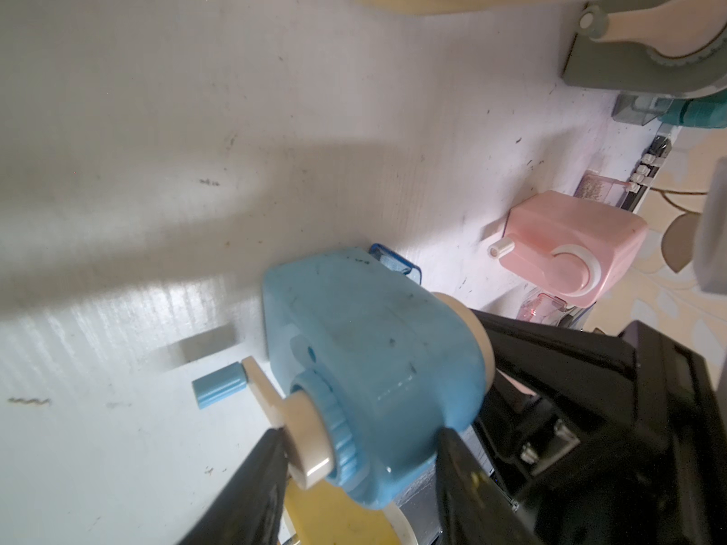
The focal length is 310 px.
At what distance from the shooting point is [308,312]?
0.348 ft

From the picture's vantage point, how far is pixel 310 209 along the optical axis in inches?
5.06

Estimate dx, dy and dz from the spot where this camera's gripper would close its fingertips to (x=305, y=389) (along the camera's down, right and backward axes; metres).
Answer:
(-0.015, -0.017, -0.001)

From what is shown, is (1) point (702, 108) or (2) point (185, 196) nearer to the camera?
(2) point (185, 196)

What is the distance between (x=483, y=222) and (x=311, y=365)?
0.576 feet

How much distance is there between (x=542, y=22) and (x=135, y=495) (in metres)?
0.307

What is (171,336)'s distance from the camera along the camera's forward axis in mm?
115

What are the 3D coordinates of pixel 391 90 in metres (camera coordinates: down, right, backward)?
(-0.071, 0.012, -0.127)

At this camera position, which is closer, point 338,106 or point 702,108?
point 338,106

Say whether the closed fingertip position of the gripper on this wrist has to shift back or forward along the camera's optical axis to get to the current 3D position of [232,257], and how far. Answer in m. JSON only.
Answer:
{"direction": "forward", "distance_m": 0.021}

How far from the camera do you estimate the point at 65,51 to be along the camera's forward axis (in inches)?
2.70

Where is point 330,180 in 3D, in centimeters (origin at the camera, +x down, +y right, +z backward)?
(-3.6, -1.4, -12.8)

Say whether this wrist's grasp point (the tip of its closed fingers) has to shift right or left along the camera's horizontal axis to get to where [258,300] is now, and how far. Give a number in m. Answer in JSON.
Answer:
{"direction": "left", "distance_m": 0.045}

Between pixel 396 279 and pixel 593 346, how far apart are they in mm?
81

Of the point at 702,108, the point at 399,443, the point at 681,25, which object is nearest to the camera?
the point at 399,443

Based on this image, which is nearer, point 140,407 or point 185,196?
point 185,196

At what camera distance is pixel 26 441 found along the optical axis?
0.327 ft

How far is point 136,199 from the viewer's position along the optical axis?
0.089 m

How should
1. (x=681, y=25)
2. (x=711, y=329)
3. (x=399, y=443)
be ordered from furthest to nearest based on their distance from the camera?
1. (x=711, y=329)
2. (x=681, y=25)
3. (x=399, y=443)

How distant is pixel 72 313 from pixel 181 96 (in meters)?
0.070

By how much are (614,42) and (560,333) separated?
166 millimetres

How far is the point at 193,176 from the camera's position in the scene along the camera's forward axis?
9.6 centimetres

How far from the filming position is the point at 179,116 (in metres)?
0.087

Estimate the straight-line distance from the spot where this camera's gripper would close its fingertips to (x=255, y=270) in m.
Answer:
0.074

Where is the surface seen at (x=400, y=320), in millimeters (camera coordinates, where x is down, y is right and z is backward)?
(15, 12, -105)

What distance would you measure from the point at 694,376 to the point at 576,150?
0.224 meters

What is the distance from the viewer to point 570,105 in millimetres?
232
